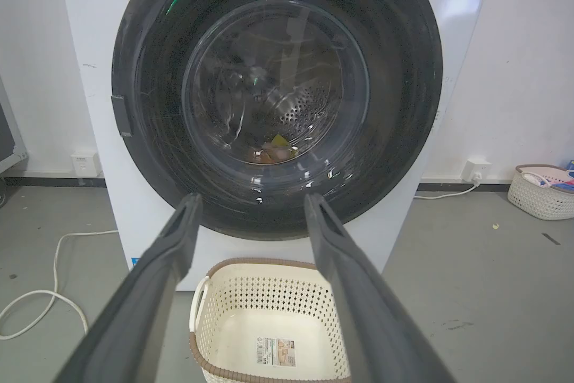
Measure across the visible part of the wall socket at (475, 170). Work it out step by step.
Physical size ≈ 11.4 cm
Opposite edges: (471, 181), (481, 158)
Size in the image = √((481 - 471)² + (181 - 158)²) = 25 px
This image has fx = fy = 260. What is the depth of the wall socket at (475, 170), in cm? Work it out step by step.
Distance from the camera = focal length × physical size / size in the image = 260 × 11.4 / 25 = 118.6 cm
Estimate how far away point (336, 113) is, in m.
0.46
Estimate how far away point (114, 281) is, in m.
0.69
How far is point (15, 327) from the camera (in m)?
0.57
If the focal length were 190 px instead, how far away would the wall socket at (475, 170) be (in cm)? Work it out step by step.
Distance from the camera = focal length × physical size / size in the image = 190 × 11.4 / 25 = 86.6 cm
